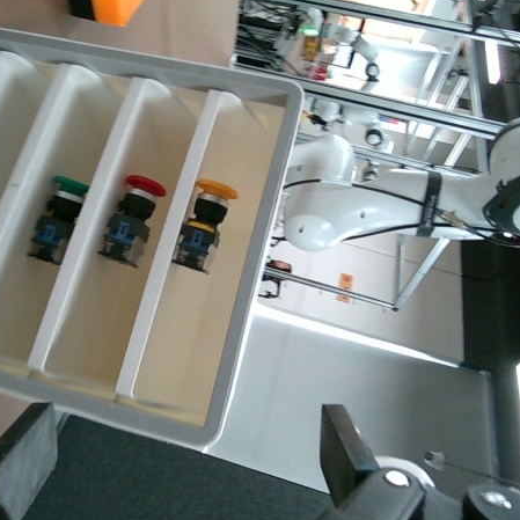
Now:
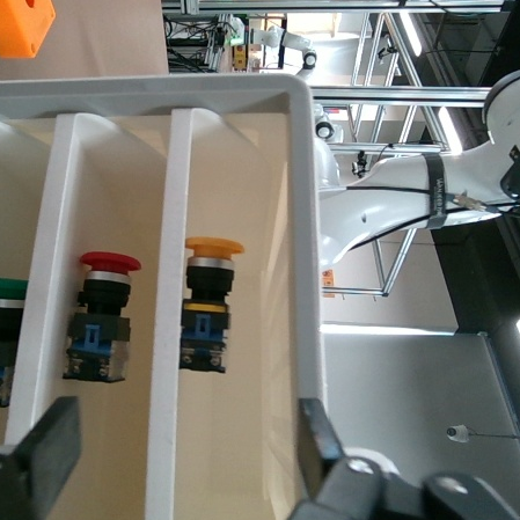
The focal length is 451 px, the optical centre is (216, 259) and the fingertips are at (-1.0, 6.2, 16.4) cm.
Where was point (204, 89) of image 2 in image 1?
[233, 80]
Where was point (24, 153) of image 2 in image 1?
[105, 98]
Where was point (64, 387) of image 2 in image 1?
[98, 261]
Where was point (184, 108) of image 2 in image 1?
[217, 90]
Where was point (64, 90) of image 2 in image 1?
[141, 61]
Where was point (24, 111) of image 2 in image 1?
[112, 69]
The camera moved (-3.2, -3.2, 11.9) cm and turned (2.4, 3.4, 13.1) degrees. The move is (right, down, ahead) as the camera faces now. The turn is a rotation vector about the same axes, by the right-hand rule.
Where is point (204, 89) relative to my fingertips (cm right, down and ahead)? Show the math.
Match in image 1: (233, 80)
Lens distortion: small
Without the rotation = (233, 80) rotated by (-2.4, -3.4, -13.1) degrees = (168, 105)
Shift in x = 168 - 204 = -36 px
Pixels from centre = 168 - 216 = -48 px
Depth = (focal length · move right - pixels from centre · move ahead) / shift = (451 · (-3.2) - (-48) · 11.9) / (-36) = (-1443.2 - (-571.2)) / (-36) = -872 / (-36) = 24.2 cm
Right of the camera = (x - centre x) · depth / focal length = (204 - 216) · 24.2 / 451 = -0.6 cm
Down from the camera = (y - centre y) · depth / focal length = (89 - 259) · 24.2 / 451 = -9.1 cm
From the fingertips = (right, down, depth) - fingertips = (-0.6, -9.1, 24.2) - (-1.0, 6.2, 16.4) = (0.4, -15.3, 7.8) cm
Would the fingertips close on that exact spot? no
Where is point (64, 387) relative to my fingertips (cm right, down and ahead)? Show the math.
Match in image 1: (98, 261)
Lens distortion: small
Without the rotation = (98, 261) rotated by (-2.4, -3.4, -13.1) degrees = (75, 310)
Shift in y = 310 - 387 = -77 px
Pixels from centre = 310 - 259 = 51 px
Depth = (focal length · move down - pixels from centre · move ahead) / shift = (451 · (-3.2) - 51 · 11.9) / (-77) = (-1443.2 - 606.9) / (-77) = -2050.1 / (-77) = 26.6 cm
Right of the camera = (x - centre x) · depth / focal length = (64 - 216) · 26.6 / 451 = -9.0 cm
Down from the camera = (y - centre y) · depth / focal length = (387 - 259) · 26.6 / 451 = 7.5 cm
From the fingertips = (right, down, depth) - fingertips = (-9.0, 7.5, 26.6) - (-1.0, 6.2, 16.4) = (-8.0, 1.3, 10.2) cm
Would the fingertips close on that exact spot? no
